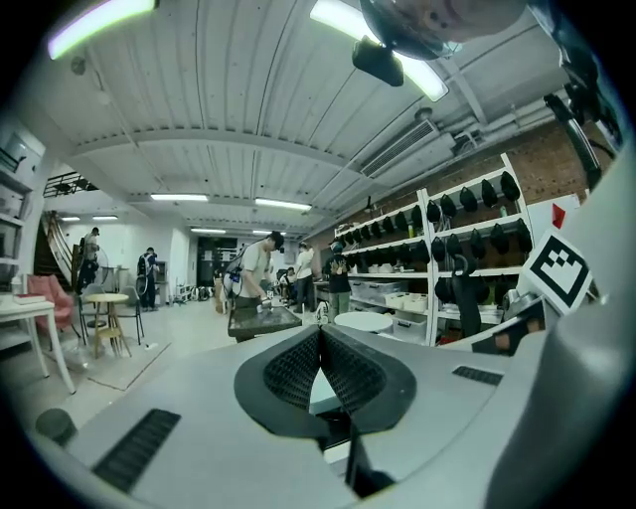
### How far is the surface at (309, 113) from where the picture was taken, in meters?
1.594 m

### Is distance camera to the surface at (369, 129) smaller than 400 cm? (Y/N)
Y

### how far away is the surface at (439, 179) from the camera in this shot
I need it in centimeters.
199.6 cm

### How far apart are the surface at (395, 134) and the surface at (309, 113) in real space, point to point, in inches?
52.9 in

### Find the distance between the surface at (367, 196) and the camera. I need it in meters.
3.701 m

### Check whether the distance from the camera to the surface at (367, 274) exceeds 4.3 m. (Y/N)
N

